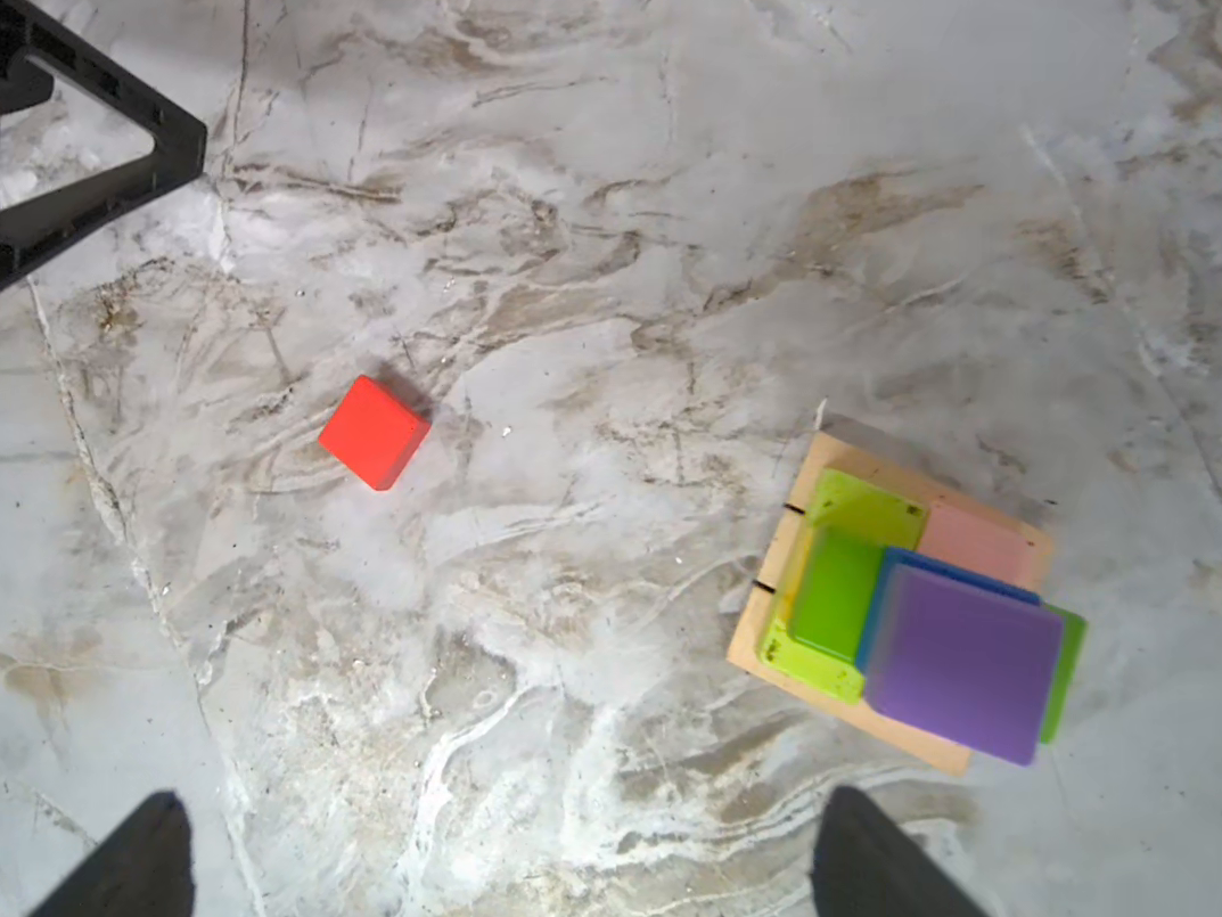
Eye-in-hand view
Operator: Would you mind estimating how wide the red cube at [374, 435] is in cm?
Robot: About 3.3 cm across.
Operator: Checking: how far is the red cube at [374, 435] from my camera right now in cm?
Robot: Roughly 28.7 cm.
